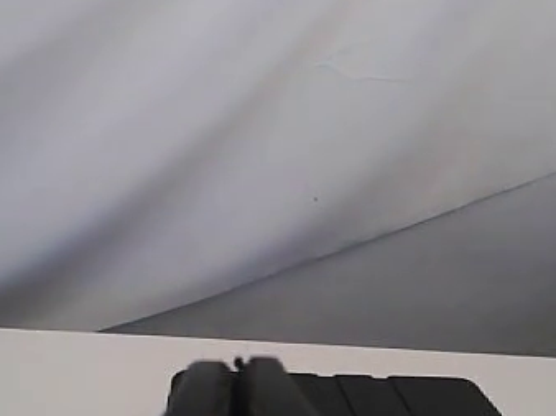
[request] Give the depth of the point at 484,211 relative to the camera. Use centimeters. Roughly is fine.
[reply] 102 centimeters
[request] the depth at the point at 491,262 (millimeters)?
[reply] 1048 millimeters
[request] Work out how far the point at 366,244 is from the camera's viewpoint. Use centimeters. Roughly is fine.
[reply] 100 centimeters
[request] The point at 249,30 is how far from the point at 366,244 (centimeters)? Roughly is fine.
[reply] 30 centimeters
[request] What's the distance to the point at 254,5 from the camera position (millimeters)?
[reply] 878 millimeters
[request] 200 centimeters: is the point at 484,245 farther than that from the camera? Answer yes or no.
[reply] No
